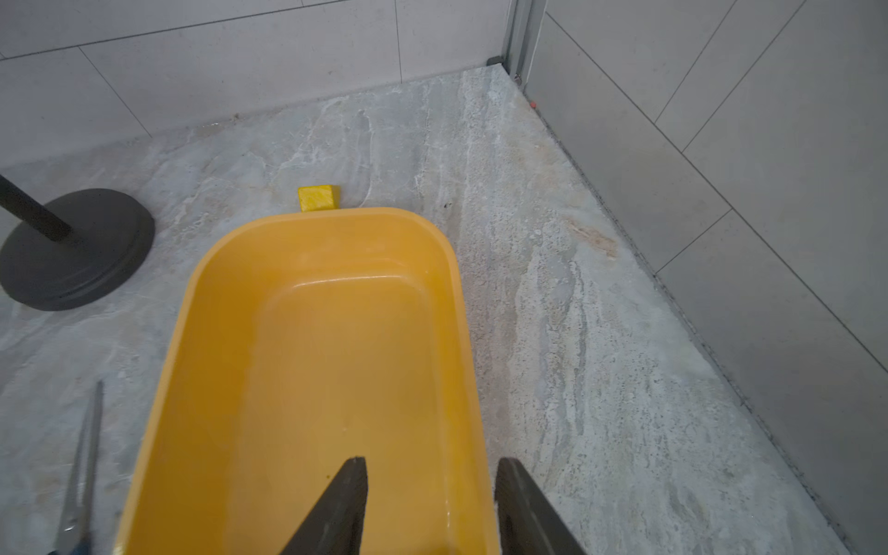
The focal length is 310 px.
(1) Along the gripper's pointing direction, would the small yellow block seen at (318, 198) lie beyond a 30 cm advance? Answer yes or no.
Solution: no
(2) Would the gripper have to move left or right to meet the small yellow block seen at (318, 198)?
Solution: left
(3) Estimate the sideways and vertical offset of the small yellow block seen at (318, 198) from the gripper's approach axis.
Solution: left: 10.6 cm and up: 2.9 cm
